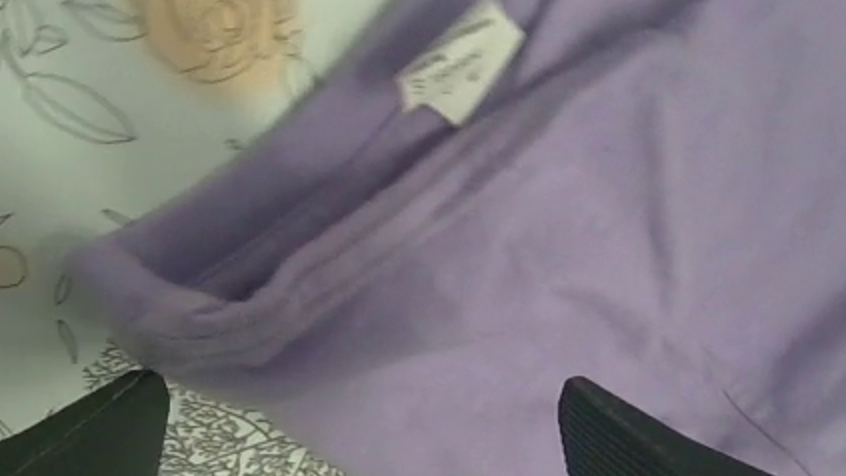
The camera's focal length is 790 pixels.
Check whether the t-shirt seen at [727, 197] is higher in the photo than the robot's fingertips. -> Yes.
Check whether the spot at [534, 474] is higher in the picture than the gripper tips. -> No.
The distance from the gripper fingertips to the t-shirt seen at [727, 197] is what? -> It measures 126 mm.
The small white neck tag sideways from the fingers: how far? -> Something like 21 mm right.
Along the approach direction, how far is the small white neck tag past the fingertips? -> The small white neck tag is 65 mm ahead.
